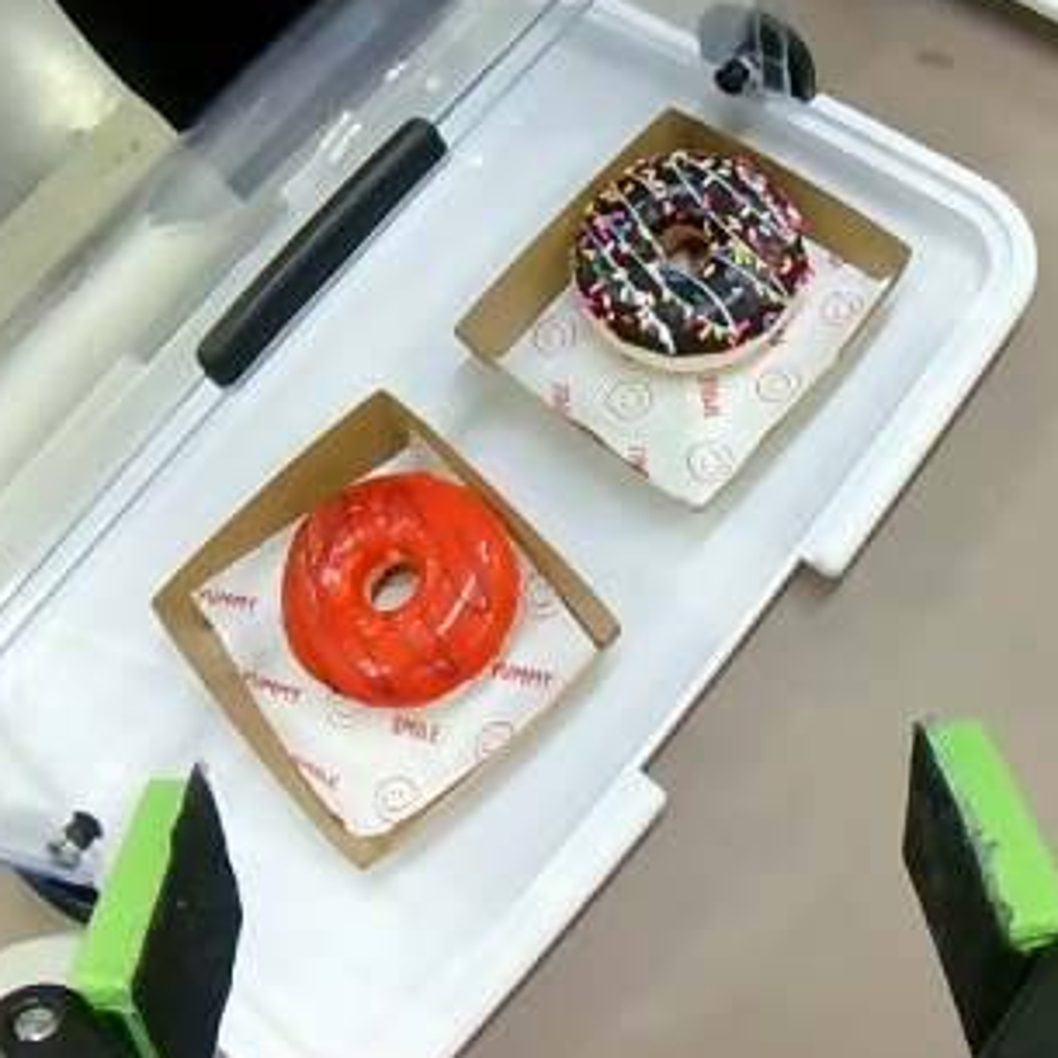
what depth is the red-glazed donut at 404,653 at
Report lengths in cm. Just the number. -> 44.9
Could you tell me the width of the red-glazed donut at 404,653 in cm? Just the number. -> 9.1
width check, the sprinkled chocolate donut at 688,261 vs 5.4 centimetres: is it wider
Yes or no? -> yes
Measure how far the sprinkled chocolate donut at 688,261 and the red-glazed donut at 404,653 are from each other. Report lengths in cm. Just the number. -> 18.9
